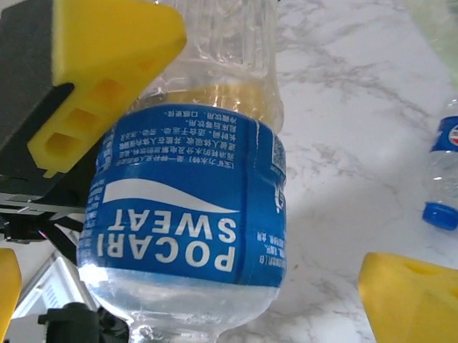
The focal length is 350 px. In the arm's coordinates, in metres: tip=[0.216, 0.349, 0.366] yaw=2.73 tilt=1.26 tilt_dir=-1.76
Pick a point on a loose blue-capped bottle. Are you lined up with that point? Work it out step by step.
Loose blue-capped bottle: at (444, 176)
Spot straight below the gripper: (189, 268)
Offset right in the image ≈ 0.106 m
Offset up in the image ≈ 0.174 m
Image right, in the arm's axes = (cos(yaw), sin(yaw)) = (cos(2.73), sin(2.73)) = (-0.916, 0.400)
Image up, in the arm's axes = (-sin(yaw), cos(yaw)) = (-0.400, -0.916)
Move = offset right × image right + offset up × image up = 0.106 × (-0.916, 0.400) + 0.174 × (-0.400, -0.916) = (-0.167, -0.117) m
Goal = tip + move = (0.216, 0.349) + (-0.167, -0.117) = (0.049, 0.232) m
Length of the move = √((-0.167)² + (-0.117)²) = 0.204 m
Lined up (within 0.02 m)? 0.204 ≥ 0.02, so no
